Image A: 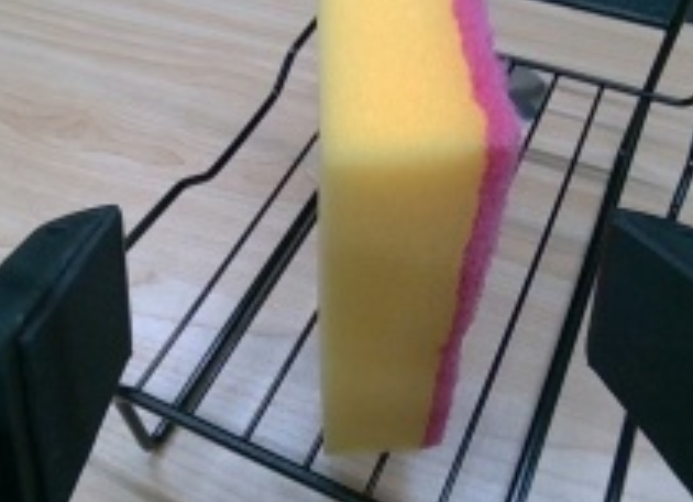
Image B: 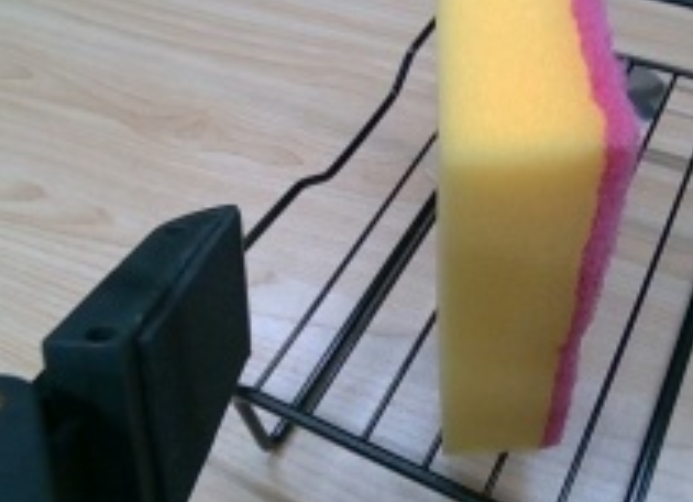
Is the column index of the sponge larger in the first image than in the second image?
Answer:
no
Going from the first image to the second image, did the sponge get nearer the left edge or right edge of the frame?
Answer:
right edge
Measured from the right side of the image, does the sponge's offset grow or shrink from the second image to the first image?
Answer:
grow
